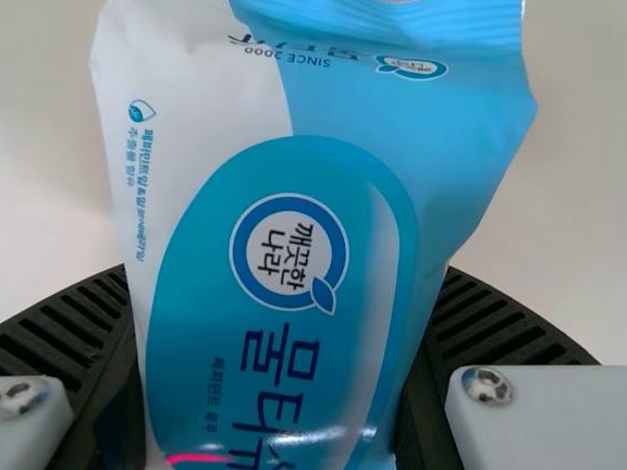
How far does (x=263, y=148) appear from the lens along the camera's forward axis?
2.86 inches

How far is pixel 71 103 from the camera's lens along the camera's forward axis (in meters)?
0.152

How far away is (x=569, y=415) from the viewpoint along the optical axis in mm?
61

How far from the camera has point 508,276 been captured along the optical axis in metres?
0.154

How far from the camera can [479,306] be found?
9.1 centimetres

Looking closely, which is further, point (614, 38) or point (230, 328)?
point (614, 38)

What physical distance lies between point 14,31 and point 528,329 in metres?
0.189

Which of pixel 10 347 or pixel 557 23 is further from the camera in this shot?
pixel 557 23

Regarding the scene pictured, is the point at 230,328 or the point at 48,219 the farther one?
the point at 48,219

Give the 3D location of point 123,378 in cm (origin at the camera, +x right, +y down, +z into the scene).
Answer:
(-3.4, 2.6, 7.6)

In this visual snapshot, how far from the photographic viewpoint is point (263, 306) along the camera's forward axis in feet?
0.252

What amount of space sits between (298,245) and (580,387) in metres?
0.049

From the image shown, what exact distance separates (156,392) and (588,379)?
7.5 cm

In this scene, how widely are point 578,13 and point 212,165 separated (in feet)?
0.466

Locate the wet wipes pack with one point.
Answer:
(376, 101)

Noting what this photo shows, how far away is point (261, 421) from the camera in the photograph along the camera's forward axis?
0.081 m

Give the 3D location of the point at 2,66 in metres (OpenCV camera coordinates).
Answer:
(-0.114, -0.062, 0.152)

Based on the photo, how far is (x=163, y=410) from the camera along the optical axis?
0.082 meters
